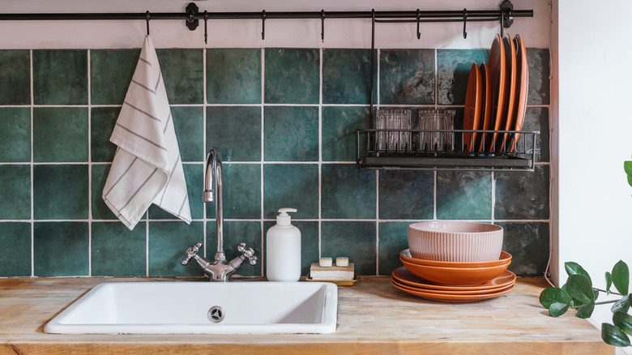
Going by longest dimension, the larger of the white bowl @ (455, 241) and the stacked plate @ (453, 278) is the stacked plate.
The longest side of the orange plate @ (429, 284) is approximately 0.26 m.
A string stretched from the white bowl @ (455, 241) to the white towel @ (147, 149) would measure 0.72 m.
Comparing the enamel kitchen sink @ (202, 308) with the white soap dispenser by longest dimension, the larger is the enamel kitchen sink.
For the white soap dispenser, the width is 0.08 m.
